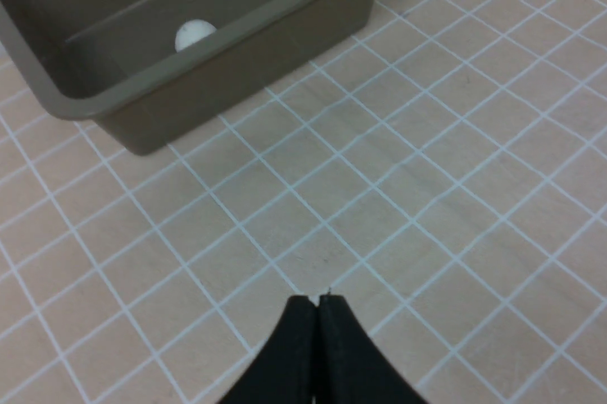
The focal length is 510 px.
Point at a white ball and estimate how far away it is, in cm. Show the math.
Position in the image: (200, 27)
Edges: (175, 40), (208, 23)
Apparent size = √((208 − 175)² + (40 − 23)²) = 37 px
True size ≈ 3.0 cm
Depth = focal length × true size / apparent size = 510 × 3.0 / 37 = 41.4 cm
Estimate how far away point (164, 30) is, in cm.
46.7
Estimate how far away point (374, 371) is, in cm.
8.3
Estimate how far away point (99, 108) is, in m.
0.306
